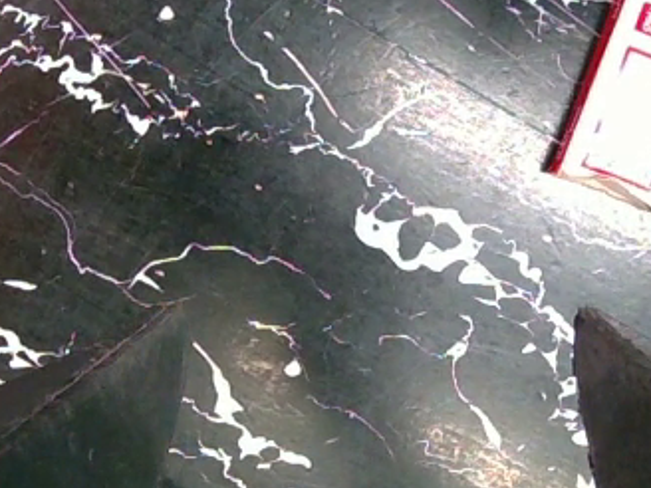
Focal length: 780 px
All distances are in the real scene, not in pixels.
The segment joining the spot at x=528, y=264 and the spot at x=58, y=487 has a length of 201 mm.
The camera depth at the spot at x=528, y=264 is 267 mm.
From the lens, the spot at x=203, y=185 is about 262 mm away.
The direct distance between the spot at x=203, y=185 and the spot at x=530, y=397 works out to 137 mm.
